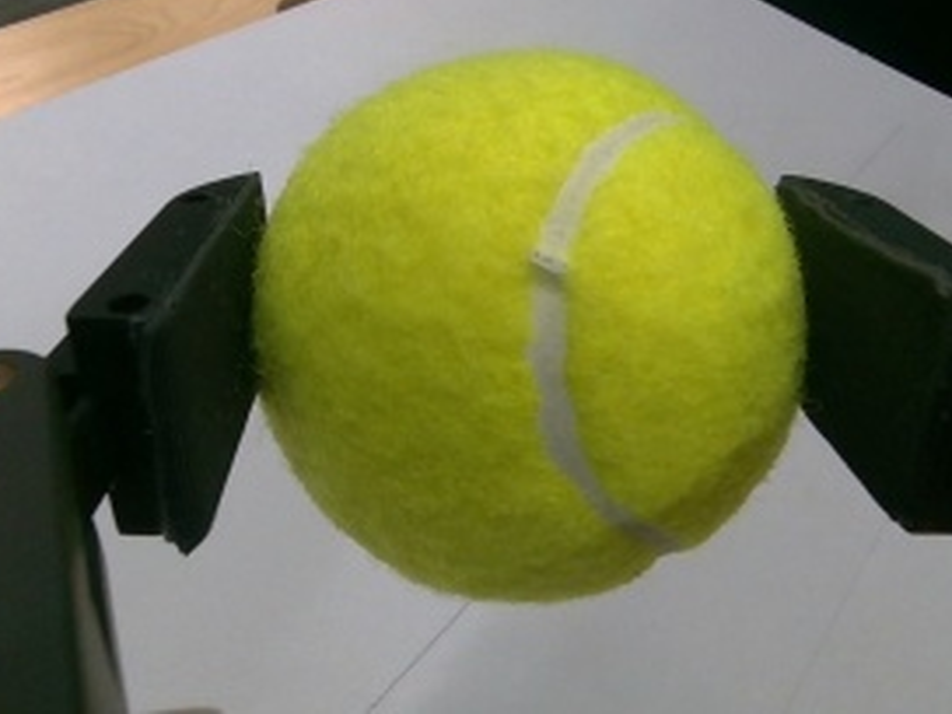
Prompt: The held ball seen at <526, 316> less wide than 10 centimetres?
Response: yes

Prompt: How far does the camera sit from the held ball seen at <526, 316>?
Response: about 76 millimetres

